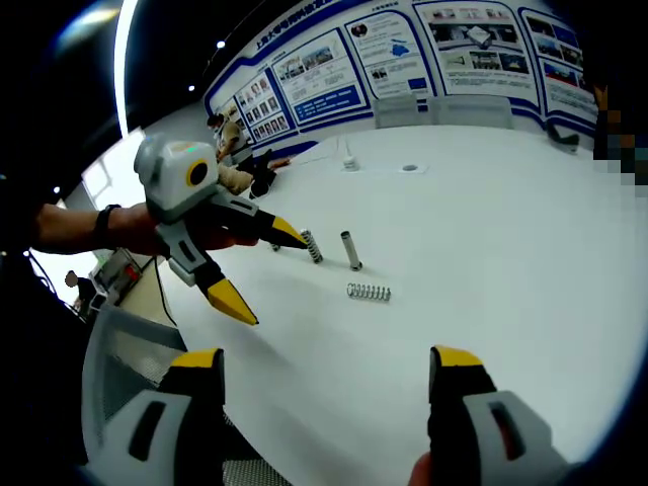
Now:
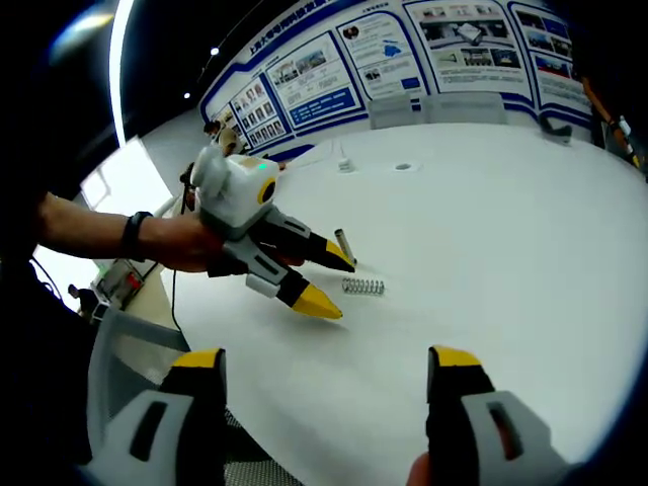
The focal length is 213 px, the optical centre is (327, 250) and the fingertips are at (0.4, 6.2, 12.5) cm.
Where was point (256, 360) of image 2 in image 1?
[255, 362]
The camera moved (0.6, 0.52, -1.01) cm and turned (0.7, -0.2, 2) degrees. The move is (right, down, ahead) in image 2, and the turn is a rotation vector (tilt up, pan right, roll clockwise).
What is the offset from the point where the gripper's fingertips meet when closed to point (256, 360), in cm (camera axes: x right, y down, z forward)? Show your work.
In image 1: (255, 362)
Lens distortion: too large to triangulate
Depth ~ 22.7 cm
Right of the camera ~ -8.8 cm
Down from the camera ~ 13.6 cm
Offset = (right, down, depth) - fingertips = (-8.8, 13.6, 22.7) - (0.4, 6.2, 12.5) = (-9.2, 7.4, 10.2) cm
Between the fingers? no
